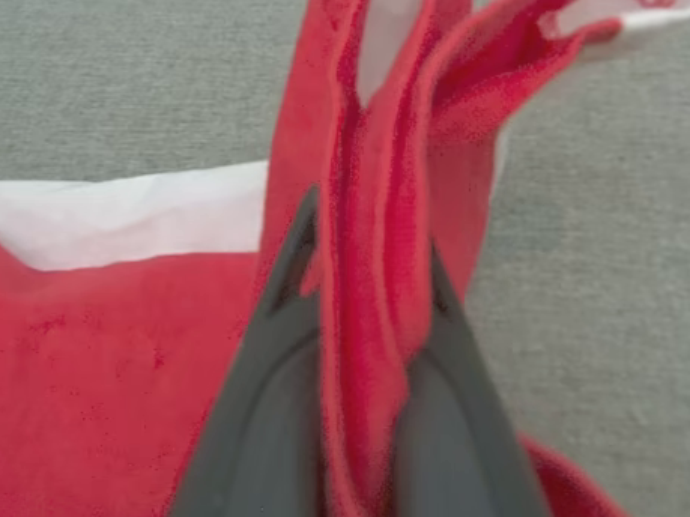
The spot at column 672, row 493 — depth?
0.16 m
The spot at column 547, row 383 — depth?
0.17 m
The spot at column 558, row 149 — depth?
0.20 m
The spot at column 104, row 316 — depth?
0.17 m
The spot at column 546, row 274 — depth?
0.18 m
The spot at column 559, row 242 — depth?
0.18 m
